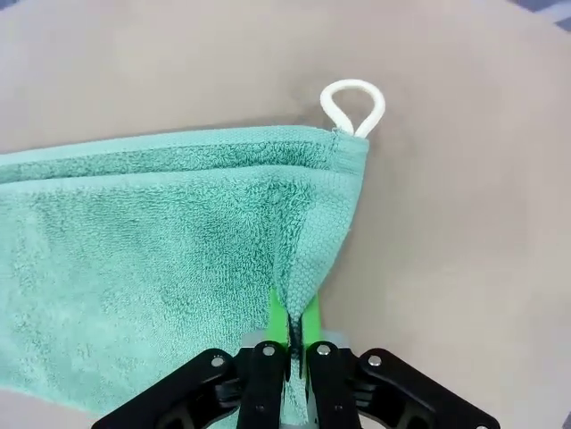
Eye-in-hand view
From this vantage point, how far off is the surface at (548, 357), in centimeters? It's about 20.5 centimeters away.
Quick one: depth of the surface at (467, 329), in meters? The depth is 0.190 meters.
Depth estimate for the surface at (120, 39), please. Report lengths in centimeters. I'd say 14.3 centimeters.
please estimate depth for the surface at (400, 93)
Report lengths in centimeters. Depth: 15.8 centimeters.
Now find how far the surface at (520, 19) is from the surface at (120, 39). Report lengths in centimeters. Close to 25.7 centimeters.
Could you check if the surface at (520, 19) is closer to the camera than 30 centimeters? Yes.
